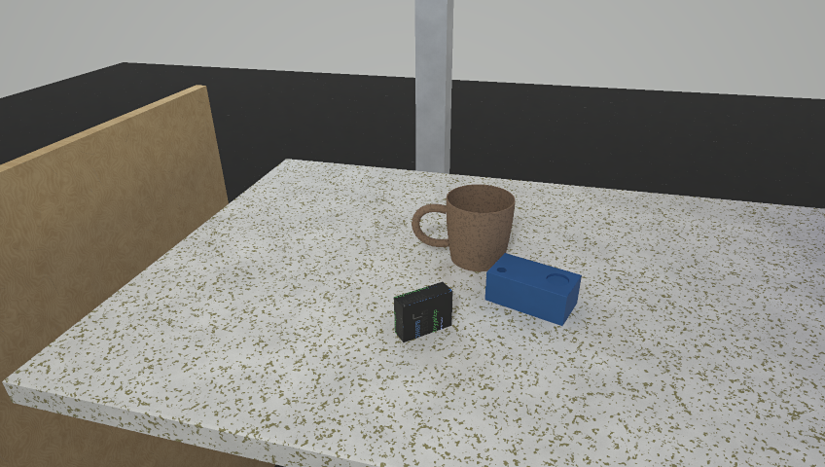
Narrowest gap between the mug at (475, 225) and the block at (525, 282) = 1.8 cm
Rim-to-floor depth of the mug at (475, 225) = 7.9 cm
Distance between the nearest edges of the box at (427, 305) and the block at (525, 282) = 5.6 cm
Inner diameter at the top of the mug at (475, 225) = 7.7 cm
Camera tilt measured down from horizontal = 29 deg
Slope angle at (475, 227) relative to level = 88 deg
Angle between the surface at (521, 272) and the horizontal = 0 deg
